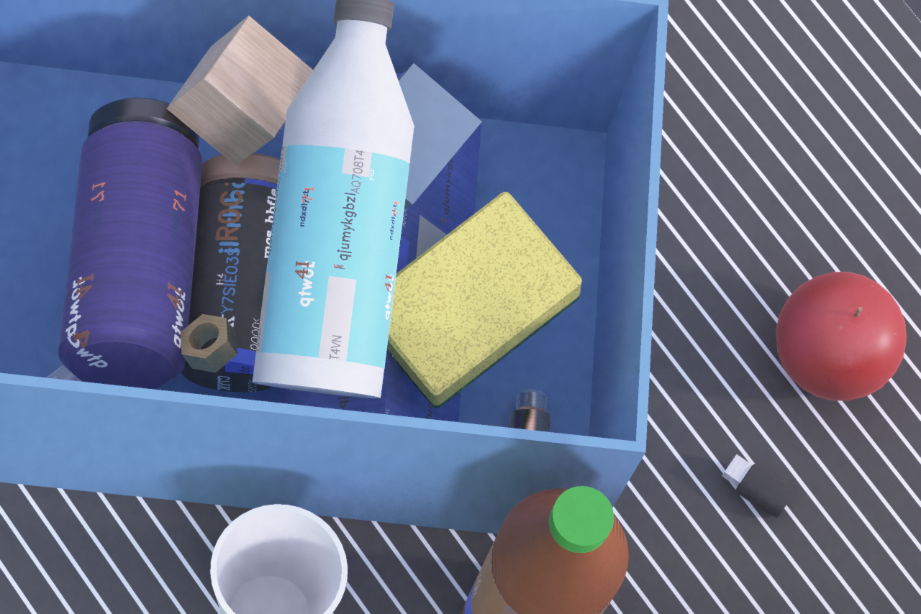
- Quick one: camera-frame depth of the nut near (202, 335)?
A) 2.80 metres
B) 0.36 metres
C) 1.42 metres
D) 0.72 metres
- C)
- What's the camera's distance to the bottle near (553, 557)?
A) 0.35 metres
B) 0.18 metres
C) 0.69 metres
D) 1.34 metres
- D)
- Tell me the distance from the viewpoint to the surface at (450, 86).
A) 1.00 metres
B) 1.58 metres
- B)
